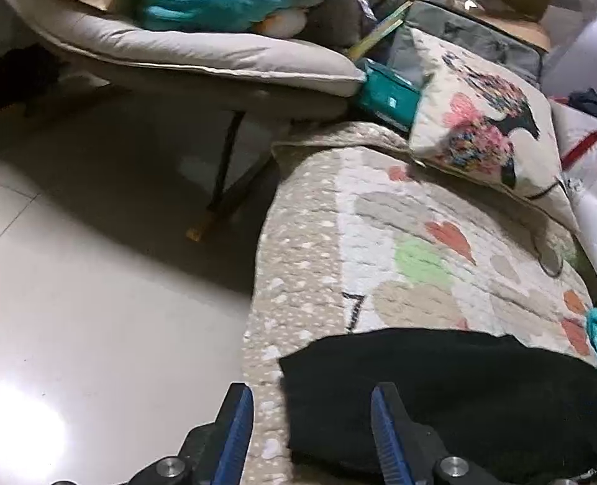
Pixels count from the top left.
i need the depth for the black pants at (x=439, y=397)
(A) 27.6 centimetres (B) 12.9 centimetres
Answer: A
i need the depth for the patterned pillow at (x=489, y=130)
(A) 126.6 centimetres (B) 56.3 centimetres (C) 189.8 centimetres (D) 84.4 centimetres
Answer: B
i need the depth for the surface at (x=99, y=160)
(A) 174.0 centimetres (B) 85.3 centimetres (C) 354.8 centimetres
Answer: B
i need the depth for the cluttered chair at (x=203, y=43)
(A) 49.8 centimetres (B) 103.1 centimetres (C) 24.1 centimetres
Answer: A
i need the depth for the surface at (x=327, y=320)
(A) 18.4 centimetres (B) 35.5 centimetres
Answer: B
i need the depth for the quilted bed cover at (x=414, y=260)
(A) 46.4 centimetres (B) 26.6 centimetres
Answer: A
